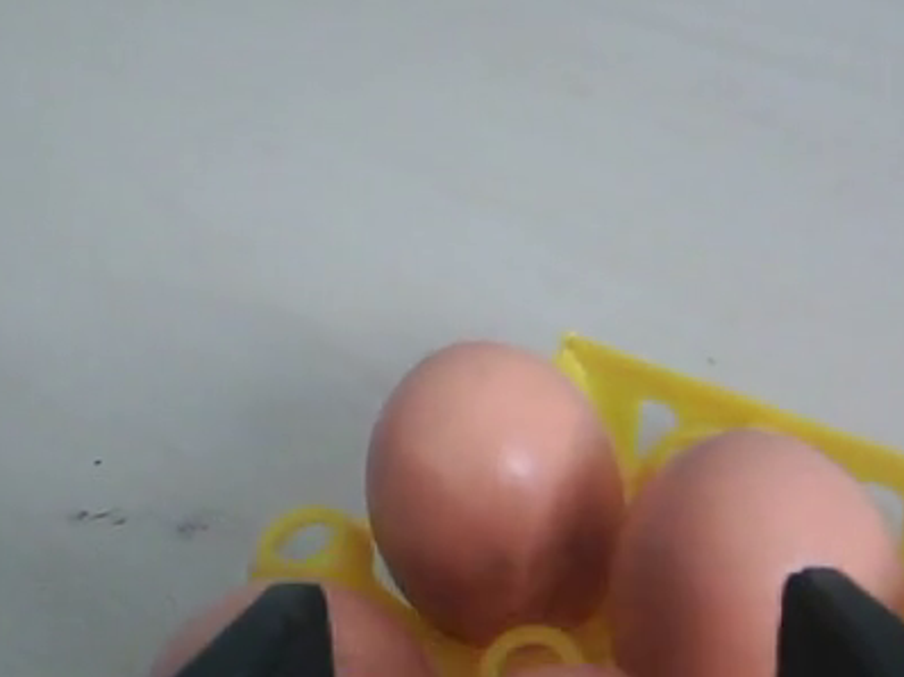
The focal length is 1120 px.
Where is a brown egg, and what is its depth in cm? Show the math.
Location: (494, 482)
Edges: (462, 343), (522, 623)
Size in the image = sqrt((522 - 462)**2 + (623 - 343)**2) = 286 px
Real size ~ 4.5 cm
Distance from the camera = focal length * real size / size in the image = 1120 * 4.5 / 286 = 17.6 cm
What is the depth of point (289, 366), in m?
0.29
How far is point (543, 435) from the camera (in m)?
0.17
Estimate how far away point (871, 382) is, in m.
0.26
